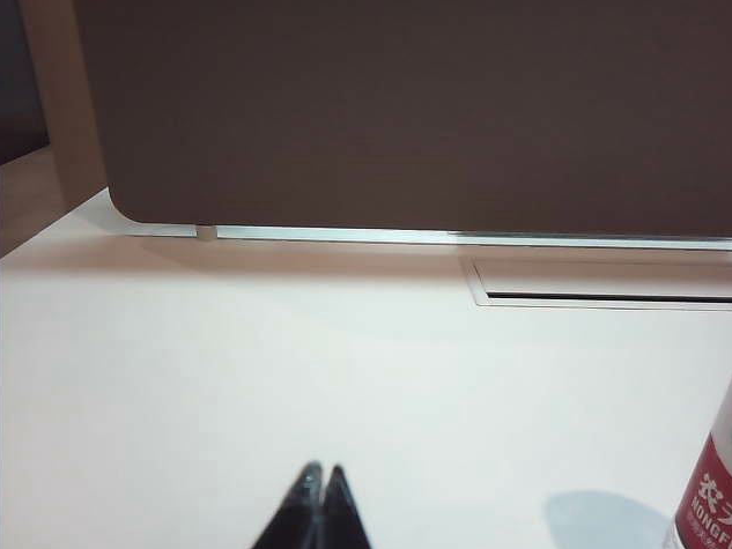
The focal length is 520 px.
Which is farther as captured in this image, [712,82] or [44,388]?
[712,82]

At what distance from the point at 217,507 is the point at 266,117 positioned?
1.295ft

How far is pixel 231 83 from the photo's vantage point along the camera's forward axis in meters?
0.536

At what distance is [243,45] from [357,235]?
23.9 cm

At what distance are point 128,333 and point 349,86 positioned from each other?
31.6 centimetres

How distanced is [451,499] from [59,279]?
1.472 ft

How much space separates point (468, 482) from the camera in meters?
0.307

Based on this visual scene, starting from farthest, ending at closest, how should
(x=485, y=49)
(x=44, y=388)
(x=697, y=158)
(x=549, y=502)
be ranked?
(x=697, y=158) > (x=485, y=49) > (x=44, y=388) > (x=549, y=502)

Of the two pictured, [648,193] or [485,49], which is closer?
[485,49]

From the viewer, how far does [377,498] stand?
29.6 centimetres

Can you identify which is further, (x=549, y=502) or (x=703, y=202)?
(x=703, y=202)

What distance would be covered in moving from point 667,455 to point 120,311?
0.447 metres

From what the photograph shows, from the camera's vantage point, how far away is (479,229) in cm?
61.9

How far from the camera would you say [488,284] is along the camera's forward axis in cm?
54.1

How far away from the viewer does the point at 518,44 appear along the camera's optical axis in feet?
1.690

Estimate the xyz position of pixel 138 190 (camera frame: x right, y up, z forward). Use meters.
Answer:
(-0.256, 0.095, 0.598)

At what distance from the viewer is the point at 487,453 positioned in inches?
12.95

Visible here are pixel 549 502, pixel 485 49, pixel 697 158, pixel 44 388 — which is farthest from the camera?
pixel 697 158

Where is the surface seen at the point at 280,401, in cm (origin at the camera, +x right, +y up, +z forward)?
(-6.0, -9.0, 37.2)

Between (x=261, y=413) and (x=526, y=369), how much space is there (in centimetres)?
20.5

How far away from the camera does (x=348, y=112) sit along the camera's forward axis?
1.803 feet

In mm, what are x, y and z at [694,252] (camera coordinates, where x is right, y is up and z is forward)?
(395, 26, 629)

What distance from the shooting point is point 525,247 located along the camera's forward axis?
634mm
